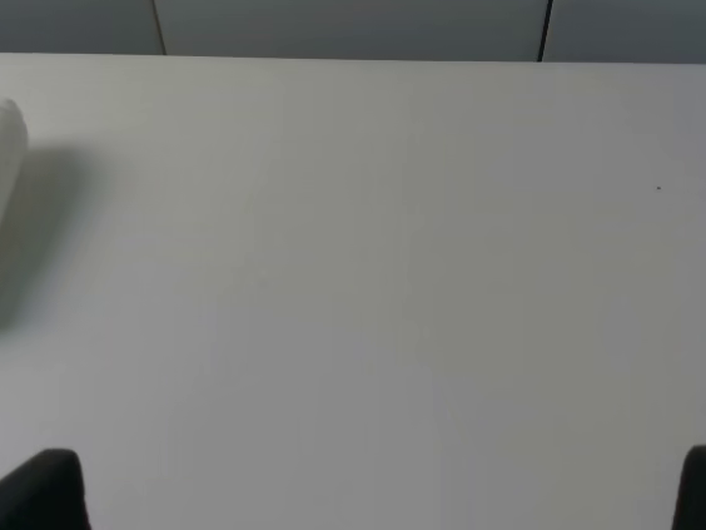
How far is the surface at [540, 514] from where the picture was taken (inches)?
14.4
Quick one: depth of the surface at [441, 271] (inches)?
18.6
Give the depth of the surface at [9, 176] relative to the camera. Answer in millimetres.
496
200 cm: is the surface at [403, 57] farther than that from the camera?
No
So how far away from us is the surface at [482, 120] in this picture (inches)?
22.4
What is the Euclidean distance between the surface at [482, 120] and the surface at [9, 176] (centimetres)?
32.9
